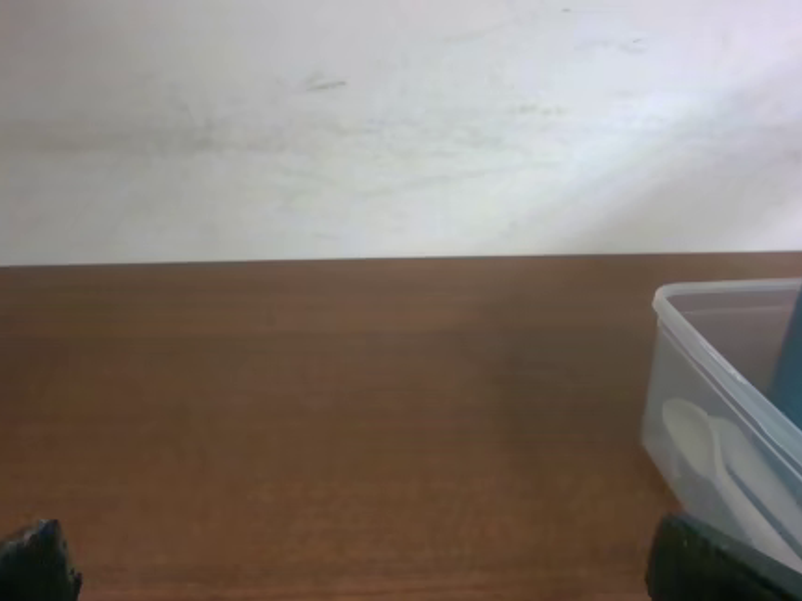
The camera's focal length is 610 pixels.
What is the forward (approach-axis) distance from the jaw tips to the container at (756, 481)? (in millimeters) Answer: 134 mm.
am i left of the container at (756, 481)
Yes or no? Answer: yes
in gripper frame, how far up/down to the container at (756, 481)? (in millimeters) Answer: Down by 98 mm.
